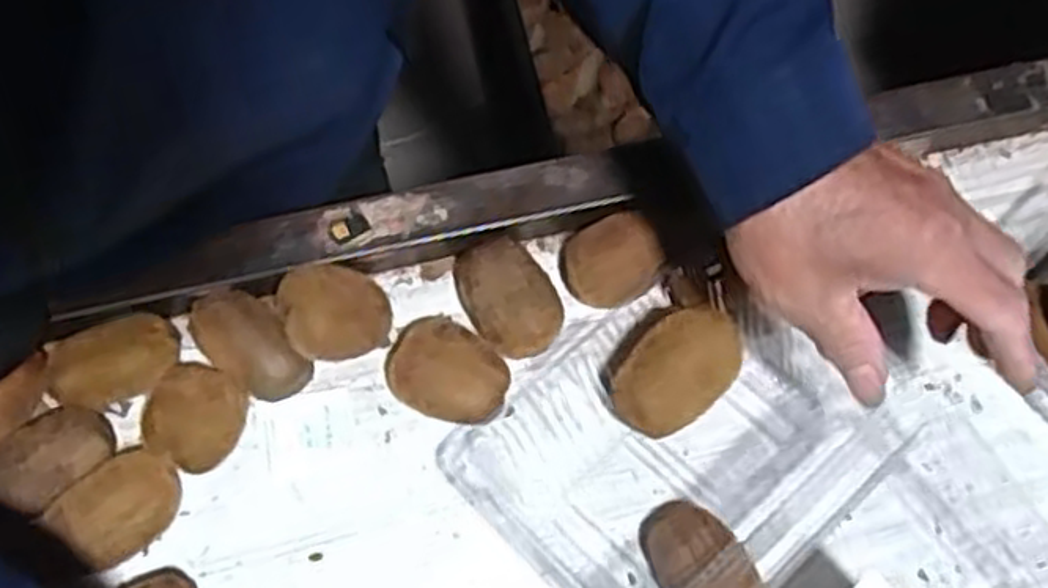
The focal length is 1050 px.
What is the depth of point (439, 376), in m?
0.490
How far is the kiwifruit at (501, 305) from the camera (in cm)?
52.1
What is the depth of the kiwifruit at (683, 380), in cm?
49.9
